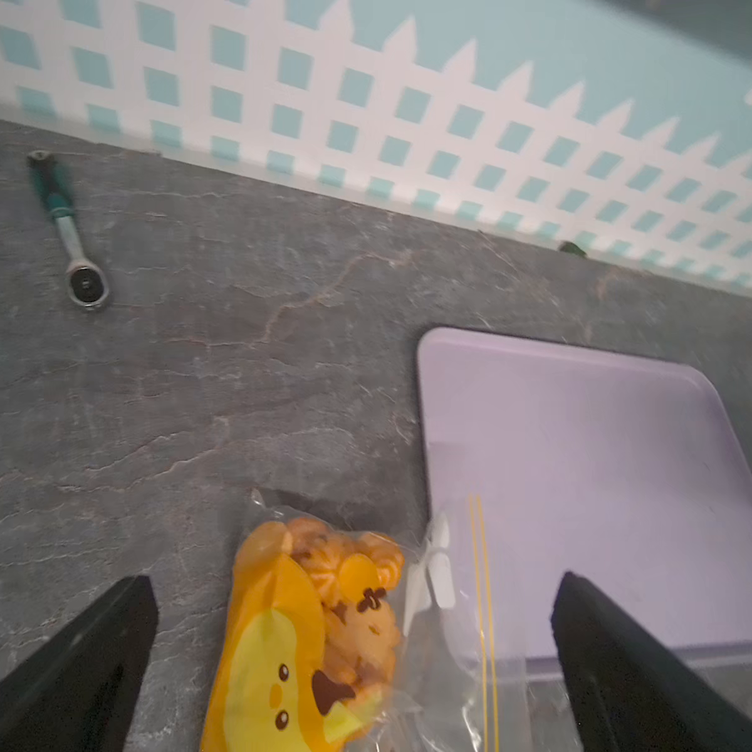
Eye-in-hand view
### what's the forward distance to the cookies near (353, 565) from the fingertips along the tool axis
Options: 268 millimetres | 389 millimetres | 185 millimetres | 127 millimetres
127 millimetres

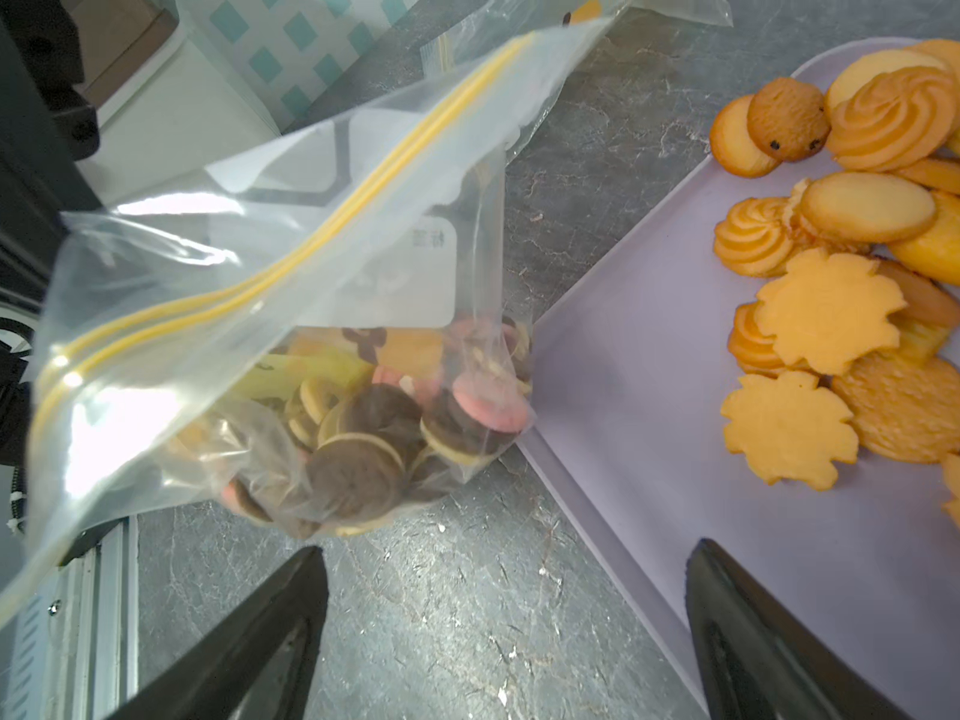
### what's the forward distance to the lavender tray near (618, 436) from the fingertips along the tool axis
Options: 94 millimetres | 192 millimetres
94 millimetres

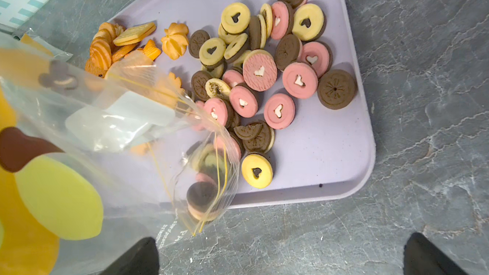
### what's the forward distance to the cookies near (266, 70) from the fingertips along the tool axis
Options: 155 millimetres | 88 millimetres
155 millimetres

